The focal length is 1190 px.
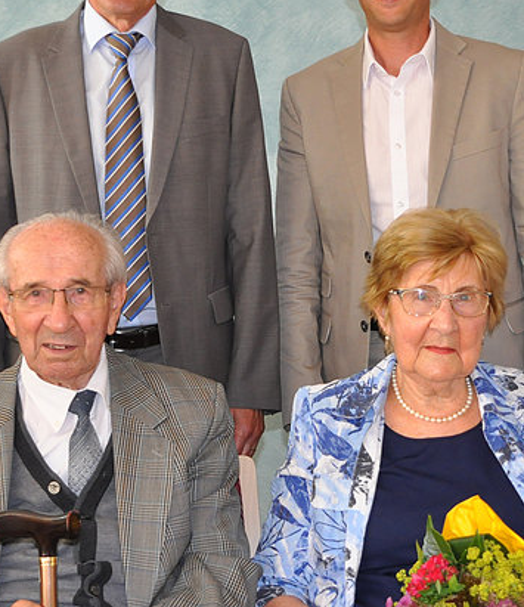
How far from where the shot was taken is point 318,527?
2.29 metres

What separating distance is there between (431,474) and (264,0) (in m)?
2.31

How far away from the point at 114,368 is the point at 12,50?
979 millimetres

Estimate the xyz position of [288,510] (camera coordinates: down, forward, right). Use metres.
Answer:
(0.41, 2.34, 0.05)

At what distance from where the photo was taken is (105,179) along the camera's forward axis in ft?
9.44

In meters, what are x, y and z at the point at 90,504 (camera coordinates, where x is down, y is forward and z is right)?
(0.38, 2.21, -0.32)

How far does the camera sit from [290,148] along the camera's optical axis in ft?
10.3

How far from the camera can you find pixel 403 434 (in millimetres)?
2390

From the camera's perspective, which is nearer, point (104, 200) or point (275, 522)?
point (275, 522)

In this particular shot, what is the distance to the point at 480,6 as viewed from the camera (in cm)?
412

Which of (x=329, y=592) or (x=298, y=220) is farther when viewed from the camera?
(x=298, y=220)

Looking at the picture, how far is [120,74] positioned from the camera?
2.91 m

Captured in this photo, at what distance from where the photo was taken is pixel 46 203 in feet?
9.35

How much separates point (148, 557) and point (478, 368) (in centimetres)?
80

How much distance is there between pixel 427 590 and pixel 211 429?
0.70 m

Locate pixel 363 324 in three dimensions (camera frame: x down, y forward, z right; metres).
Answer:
(0.05, 2.98, 0.26)

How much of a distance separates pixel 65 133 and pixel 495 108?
1.06 m

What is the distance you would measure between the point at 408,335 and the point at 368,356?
607 millimetres

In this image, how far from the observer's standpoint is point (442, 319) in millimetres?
2344

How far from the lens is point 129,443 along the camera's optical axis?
226 centimetres
